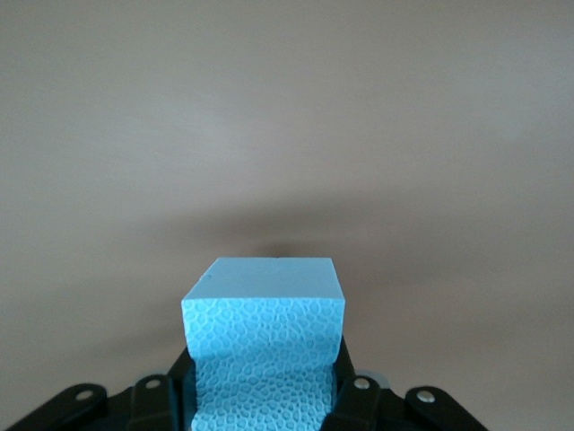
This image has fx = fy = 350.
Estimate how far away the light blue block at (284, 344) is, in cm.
13.4
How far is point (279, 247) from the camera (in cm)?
29.5
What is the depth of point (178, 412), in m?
0.12
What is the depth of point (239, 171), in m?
0.28
